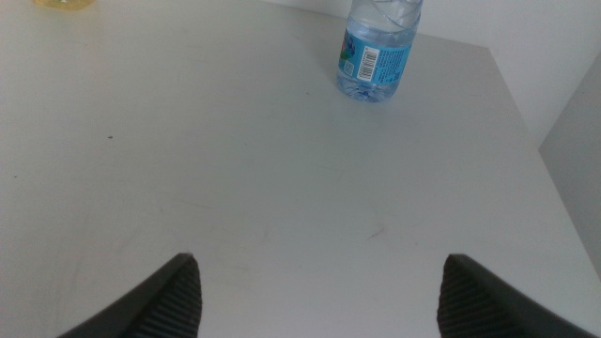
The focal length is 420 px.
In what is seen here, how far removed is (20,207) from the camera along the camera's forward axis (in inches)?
10.48

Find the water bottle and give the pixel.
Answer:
(377, 49)

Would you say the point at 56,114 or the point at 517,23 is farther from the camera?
the point at 517,23

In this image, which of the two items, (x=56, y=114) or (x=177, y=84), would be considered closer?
(x=56, y=114)

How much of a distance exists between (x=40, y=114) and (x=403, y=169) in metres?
0.295

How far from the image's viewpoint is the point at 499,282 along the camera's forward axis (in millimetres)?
98

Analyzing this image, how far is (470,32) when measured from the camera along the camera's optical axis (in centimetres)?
57.6

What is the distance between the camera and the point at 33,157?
11.82 inches

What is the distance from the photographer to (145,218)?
277mm

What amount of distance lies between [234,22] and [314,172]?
27.6 centimetres

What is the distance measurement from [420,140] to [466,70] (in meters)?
0.185

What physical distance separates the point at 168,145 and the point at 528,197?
0.298 metres

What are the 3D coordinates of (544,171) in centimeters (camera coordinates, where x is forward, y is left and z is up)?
(39.1, -22.3, -0.3)

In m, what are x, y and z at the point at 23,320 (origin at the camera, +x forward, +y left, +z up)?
(0.215, 0.140, -0.077)

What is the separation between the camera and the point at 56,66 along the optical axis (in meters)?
0.388

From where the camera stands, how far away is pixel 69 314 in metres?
0.222

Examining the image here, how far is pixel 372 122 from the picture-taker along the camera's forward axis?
0.405m

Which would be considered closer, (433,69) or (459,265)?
(459,265)
